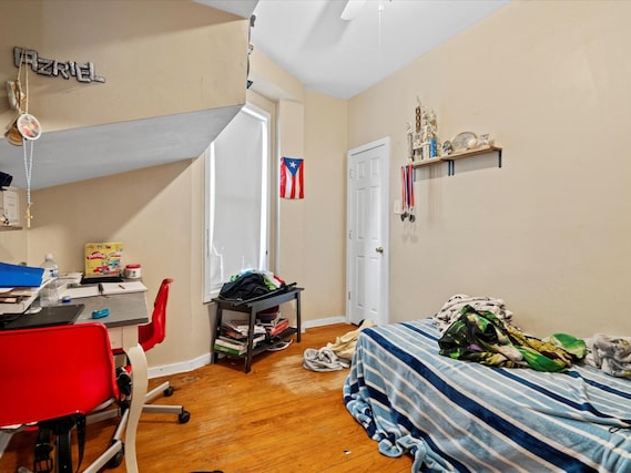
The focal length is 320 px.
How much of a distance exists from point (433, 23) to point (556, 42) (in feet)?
2.94

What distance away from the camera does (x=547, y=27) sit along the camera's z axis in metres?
2.15

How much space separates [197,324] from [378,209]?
2200 millimetres

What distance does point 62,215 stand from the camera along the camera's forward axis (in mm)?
2165

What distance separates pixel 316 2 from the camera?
2.31m

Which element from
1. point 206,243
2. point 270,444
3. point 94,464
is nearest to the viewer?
point 94,464

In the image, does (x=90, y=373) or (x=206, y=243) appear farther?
(x=206, y=243)

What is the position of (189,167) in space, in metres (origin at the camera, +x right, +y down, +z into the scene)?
(-1.05, -0.57, 2.62)

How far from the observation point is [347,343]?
9.73 ft

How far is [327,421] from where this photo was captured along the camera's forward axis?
2013 mm

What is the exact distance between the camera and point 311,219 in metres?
3.86

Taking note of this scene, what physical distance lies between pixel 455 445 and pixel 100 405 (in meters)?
1.56

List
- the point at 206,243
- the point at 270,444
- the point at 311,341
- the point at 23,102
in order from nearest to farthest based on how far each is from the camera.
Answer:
the point at 23,102
the point at 270,444
the point at 206,243
the point at 311,341

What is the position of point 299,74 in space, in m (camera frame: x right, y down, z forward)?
(-0.17, -1.72, 3.41)

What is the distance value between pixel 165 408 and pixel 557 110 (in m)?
3.10

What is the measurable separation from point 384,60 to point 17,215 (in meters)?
3.19

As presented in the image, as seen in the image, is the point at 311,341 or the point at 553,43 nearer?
the point at 553,43

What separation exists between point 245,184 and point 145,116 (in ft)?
6.28

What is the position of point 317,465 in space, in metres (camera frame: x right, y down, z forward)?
(0.01, 1.16, 1.63)

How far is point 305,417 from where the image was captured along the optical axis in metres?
2.05

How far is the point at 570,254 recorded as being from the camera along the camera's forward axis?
6.75 feet

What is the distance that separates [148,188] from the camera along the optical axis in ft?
8.15

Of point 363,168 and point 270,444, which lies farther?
point 363,168
